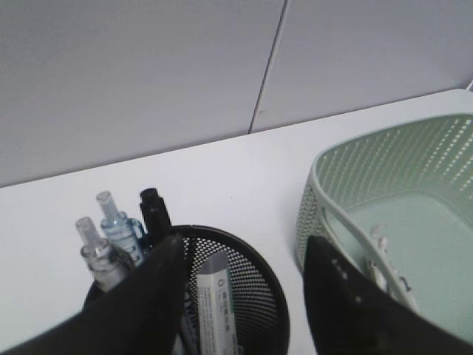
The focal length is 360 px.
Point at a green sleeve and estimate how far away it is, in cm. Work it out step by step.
Location: (218, 303)
Edges: (198, 305), (232, 302)
Size in pixels = √((232 - 198)² + (305 - 302)²) = 34 px
True size ≈ 1.6 cm
Depth = focal length · true size / size in pixels = 360 · 1.6 / 34 = 16.9 cm
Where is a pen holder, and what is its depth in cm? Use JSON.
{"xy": [251, 296], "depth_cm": 17.1}
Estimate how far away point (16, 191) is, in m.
0.29
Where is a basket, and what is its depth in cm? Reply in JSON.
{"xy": [369, 178], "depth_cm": 31.2}
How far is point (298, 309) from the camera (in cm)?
26.3
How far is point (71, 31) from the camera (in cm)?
23.8
